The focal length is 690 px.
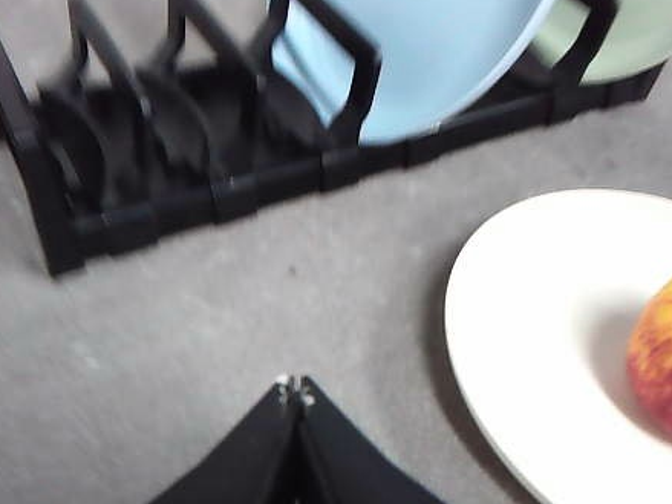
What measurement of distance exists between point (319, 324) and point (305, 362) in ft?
0.076

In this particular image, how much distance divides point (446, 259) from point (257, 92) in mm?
129

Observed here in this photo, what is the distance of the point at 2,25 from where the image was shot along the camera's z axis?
0.467m

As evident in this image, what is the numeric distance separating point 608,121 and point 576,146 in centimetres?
4.2

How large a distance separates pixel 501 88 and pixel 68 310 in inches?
11.42

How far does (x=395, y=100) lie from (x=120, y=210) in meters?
0.160

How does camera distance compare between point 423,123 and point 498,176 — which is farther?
point 498,176

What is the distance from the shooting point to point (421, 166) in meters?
0.414

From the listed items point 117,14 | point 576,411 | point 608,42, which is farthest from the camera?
point 117,14

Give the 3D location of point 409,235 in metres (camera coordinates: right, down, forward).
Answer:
(0.039, -0.009, 0.373)

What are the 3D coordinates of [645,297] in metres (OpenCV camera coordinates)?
(0.151, 0.023, 0.351)

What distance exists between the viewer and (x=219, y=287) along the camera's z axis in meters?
0.329

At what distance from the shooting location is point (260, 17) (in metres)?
0.517

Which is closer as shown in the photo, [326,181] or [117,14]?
[326,181]

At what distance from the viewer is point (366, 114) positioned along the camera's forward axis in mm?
367

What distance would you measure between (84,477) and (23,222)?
144mm

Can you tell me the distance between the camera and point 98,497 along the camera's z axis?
0.251 meters

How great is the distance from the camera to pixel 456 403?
302mm

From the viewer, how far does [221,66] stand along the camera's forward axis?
41.7 cm

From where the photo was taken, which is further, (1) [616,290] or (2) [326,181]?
(2) [326,181]

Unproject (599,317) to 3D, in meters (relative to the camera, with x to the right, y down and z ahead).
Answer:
(0.124, 0.031, 0.338)

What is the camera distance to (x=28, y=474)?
25.3 cm

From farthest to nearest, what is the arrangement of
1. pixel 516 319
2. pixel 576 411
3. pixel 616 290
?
1. pixel 616 290
2. pixel 516 319
3. pixel 576 411
